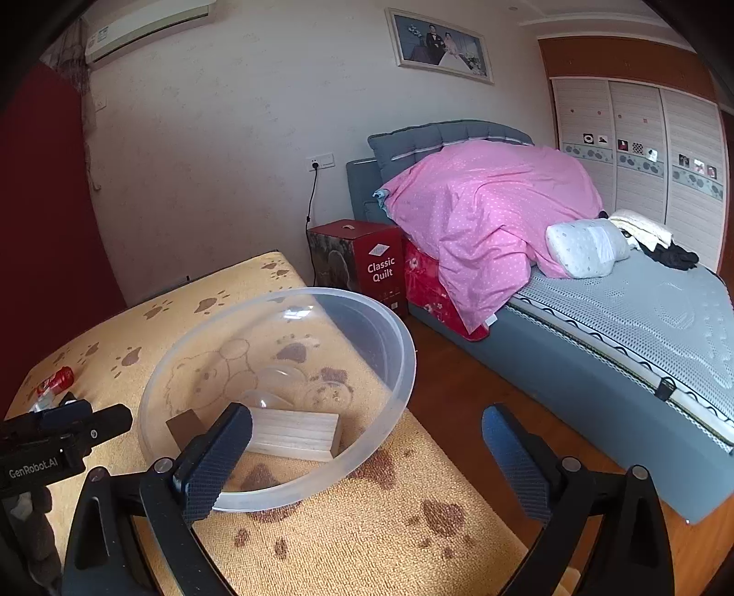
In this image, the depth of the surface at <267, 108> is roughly 119.7 cm.
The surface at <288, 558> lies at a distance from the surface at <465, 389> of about 106.9 cm.
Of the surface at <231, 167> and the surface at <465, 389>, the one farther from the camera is the surface at <231, 167>.
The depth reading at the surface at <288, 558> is 10.7 cm.
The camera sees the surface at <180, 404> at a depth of 21.0 cm.
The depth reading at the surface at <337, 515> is 13.0 cm.
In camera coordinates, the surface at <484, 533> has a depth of 10.8 cm.
